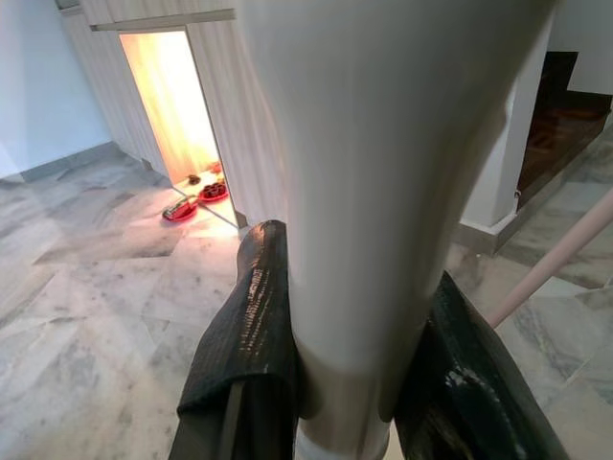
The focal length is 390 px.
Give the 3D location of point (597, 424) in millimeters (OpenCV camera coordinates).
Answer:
(585, 401, 807)

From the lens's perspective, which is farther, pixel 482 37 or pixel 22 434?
pixel 22 434

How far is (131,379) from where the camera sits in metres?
1.022

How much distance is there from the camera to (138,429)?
90.3 cm

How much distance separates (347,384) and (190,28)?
130.3 centimetres

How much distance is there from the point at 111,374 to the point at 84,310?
33.8cm

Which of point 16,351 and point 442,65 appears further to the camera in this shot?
point 16,351

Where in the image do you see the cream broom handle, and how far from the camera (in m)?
[383,191], 0.060 m

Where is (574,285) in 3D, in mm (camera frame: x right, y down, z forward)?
(740, 159, 1103)

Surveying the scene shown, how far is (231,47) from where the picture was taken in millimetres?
1035

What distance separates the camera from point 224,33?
1.028 metres

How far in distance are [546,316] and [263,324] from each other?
45.84 inches

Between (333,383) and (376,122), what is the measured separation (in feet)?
0.135

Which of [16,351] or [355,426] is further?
[16,351]

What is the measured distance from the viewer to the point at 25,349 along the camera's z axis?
3.819 ft

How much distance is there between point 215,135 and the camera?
134.8 centimetres

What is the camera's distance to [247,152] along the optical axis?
1235 mm

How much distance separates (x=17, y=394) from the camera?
40.48 inches
